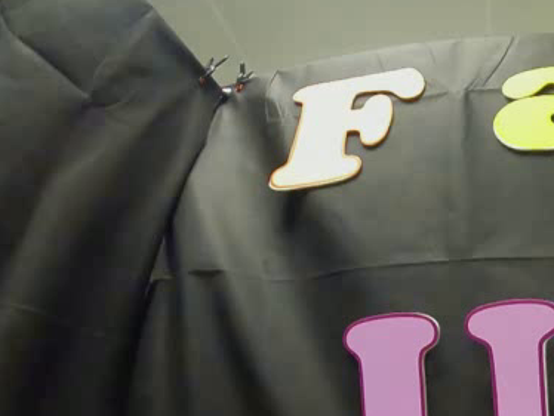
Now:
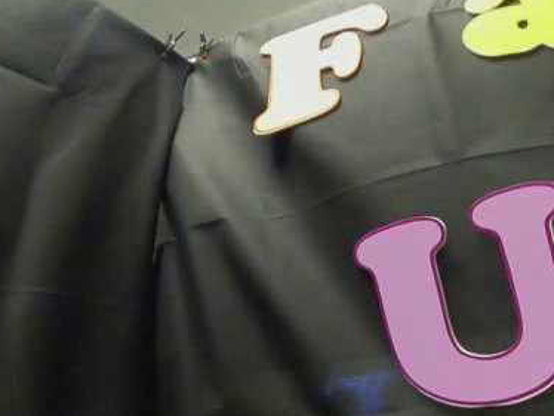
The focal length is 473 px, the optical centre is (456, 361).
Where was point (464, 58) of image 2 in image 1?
[491, 147]
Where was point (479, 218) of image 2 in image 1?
[474, 326]
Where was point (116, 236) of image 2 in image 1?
[113, 265]
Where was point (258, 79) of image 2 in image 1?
[285, 127]
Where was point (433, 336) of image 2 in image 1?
out of view
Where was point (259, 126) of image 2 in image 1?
[276, 181]
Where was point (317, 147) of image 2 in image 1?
[328, 215]
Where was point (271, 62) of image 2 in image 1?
[301, 113]
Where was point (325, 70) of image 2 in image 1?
[351, 133]
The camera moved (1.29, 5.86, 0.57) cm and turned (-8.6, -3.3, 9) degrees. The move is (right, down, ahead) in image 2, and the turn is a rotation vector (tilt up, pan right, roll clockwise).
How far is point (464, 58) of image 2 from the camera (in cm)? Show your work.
Same point in image 1: (491, 147)
Lens distortion: too large to triangulate
Depth ≈ 61.2 cm
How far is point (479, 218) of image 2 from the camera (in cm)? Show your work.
Same point in image 1: (474, 326)
Lens distortion: too large to triangulate
Depth ≈ 60.5 cm
